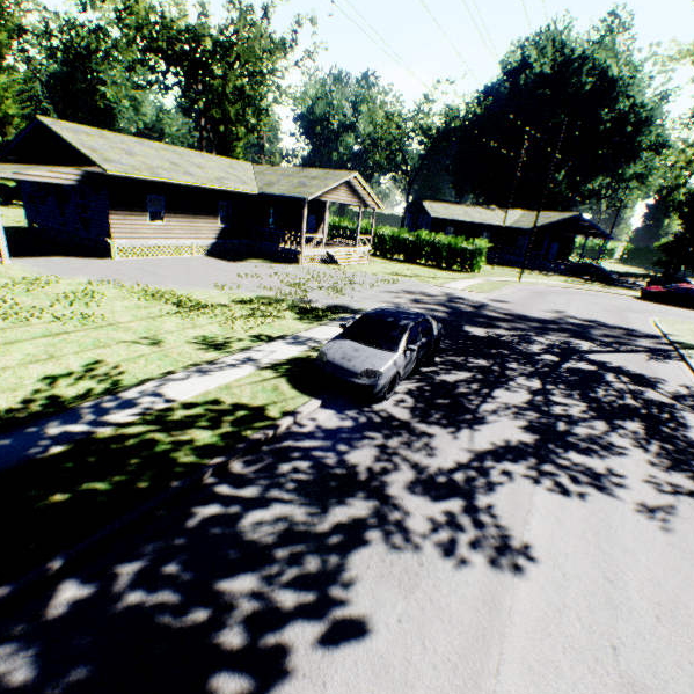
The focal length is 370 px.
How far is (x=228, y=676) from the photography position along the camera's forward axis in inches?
135

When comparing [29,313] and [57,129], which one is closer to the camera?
[29,313]

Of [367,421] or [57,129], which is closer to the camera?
[367,421]

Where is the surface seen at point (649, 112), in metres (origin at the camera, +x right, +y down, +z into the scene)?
(45.27, -35.05, 55.58)

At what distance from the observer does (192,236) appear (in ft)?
78.5

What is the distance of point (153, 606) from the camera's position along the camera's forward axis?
391 cm

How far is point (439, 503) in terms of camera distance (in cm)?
583

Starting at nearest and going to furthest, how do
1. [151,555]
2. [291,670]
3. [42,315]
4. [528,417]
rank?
1. [291,670]
2. [151,555]
3. [528,417]
4. [42,315]

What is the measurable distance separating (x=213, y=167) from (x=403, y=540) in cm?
2809

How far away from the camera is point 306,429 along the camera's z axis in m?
7.34

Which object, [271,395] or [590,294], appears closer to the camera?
[271,395]

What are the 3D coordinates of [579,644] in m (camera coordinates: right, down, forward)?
(2.55, 3.26, 4.05)

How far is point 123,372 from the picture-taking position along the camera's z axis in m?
8.60

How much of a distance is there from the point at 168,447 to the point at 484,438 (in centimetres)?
608

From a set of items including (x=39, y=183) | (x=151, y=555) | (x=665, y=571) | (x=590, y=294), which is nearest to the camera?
(x=151, y=555)

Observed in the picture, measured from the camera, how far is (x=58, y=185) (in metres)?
21.5

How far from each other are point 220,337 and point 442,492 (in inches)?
317

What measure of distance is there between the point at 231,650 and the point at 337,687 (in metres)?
1.08

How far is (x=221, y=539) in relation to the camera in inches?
188

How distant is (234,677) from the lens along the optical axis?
134 inches

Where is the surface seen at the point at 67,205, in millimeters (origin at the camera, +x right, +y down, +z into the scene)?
(-16108, -8160, 21454)

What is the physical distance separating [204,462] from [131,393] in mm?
2882

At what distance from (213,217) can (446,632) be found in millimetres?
25958
